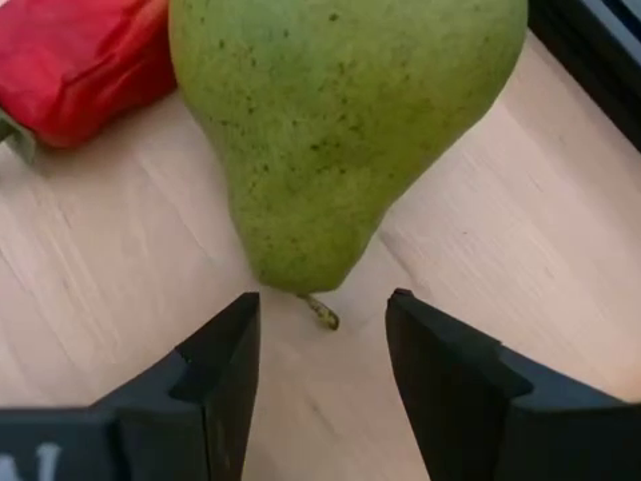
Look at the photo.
<question>the red pepper seen at x=63, y=67 vs the speckled green pear seen at x=338, y=127, which is further away</question>
<answer>red pepper</answer>
<question>I need the actual distance from the red pepper seen at x=63, y=67 to the speckled green pear seen at x=338, y=127, not the on-screen one. Give it in millimeters. Digits only.</question>
<answer>79</answer>
<question>Find the depth of the spot at pixel x=394, y=227. Give it in millimeters. Digits only.</question>
<answer>145</answer>
<question>Identify whichever of the spot at pixel x=234, y=123 and the spot at pixel x=601, y=319 lies farther from the camera.</question>
<answer>spot at pixel x=601, y=319</answer>
<question>What's the camera depth reading for the spot at pixel x=596, y=311? Give it in millimeters. Digits only.</question>
<answer>152</answer>
<question>For my depth test, please say which of the spot at pixel x=246, y=428 and the spot at pixel x=227, y=297 is the farther object.</question>
<answer>spot at pixel x=227, y=297</answer>
